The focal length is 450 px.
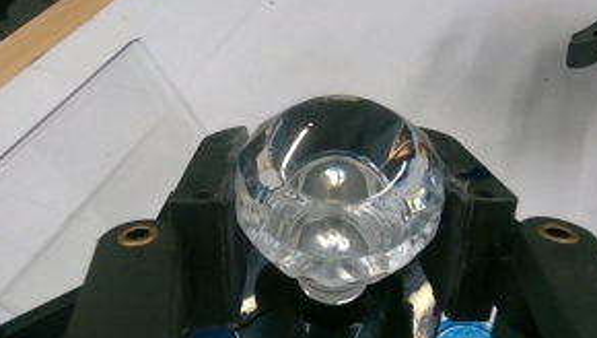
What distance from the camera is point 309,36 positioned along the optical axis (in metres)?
0.396

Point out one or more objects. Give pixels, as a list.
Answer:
- stamp [338, 203]

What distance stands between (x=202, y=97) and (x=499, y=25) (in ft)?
0.836

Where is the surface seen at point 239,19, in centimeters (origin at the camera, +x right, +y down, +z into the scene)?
(-5.4, -13.8, 42.4)

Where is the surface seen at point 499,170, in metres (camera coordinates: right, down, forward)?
(0.125, 0.001, 0.276)

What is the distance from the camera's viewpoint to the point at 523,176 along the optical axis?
0.891ft

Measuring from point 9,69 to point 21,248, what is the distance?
26.9cm

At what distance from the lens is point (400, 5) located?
0.417 meters

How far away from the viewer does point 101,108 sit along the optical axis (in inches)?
8.97

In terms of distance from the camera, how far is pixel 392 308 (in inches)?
3.96

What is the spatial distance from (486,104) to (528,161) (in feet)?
0.190

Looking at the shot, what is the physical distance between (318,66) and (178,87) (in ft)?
0.371

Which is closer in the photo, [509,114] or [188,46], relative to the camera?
[509,114]

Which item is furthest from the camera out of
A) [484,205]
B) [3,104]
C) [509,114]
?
[3,104]

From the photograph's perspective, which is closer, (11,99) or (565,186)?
(565,186)

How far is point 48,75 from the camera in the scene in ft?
1.269

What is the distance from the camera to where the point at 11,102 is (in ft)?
1.198

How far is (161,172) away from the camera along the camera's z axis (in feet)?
0.982
